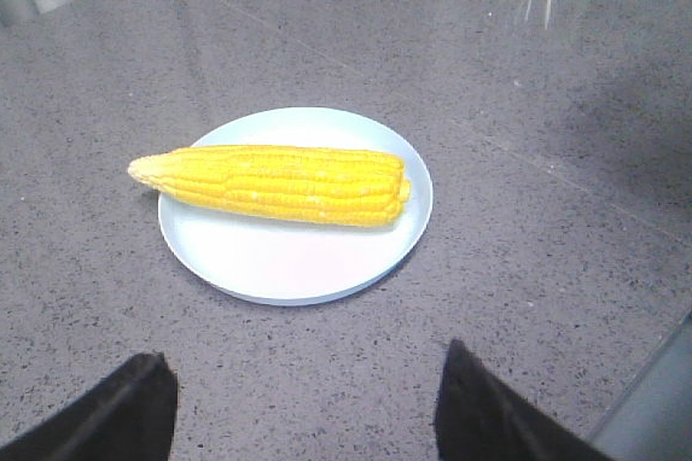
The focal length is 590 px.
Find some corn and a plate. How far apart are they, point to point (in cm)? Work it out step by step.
Corn: at (296, 184), depth ≈ 36.7 cm
Plate: at (261, 260), depth ≈ 38.1 cm
Gap across the image ≈ 5.2 cm
Depth gap = 38.1 − 36.7 = 1.4 cm
Distance = √(gap across the image² + depth gap²) = √(5.2² + 1.4²) = 5.4 cm
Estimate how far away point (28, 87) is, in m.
0.539
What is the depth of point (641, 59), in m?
0.502
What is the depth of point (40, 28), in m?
0.608
